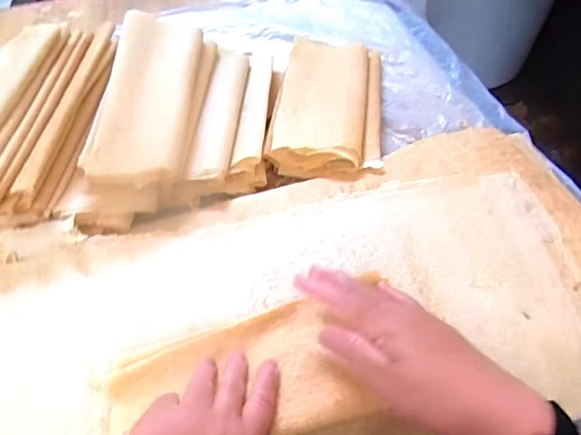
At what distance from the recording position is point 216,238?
48.0cm

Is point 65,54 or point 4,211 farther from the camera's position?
point 65,54

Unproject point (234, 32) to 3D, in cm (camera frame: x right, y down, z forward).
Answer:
(-10.1, -33.3, 79.6)

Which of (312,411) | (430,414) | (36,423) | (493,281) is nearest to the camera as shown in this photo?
(430,414)

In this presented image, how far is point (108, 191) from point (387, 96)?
1.386 ft

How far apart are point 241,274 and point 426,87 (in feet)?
1.40

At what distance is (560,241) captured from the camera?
0.46m

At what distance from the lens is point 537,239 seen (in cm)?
46.0

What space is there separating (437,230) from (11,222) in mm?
457

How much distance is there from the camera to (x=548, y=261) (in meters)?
0.44

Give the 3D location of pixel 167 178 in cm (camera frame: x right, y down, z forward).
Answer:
(-13.7, -4.4, 49.5)

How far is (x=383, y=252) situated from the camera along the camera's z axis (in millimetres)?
450

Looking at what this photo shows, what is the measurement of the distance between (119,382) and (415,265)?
29.2 centimetres

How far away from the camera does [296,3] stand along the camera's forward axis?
0.86m

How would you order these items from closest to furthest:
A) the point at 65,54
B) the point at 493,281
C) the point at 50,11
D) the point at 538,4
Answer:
the point at 493,281 < the point at 65,54 < the point at 50,11 < the point at 538,4

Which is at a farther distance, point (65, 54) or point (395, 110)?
point (395, 110)

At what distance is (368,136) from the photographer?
0.57 m

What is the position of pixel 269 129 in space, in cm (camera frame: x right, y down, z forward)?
(-2.7, -11.5, 57.7)

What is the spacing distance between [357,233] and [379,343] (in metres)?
0.17

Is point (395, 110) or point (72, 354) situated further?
point (395, 110)

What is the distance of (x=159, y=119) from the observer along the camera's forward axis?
0.53 metres

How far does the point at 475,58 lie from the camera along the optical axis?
4.837 feet

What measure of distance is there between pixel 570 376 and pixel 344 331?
0.714ft
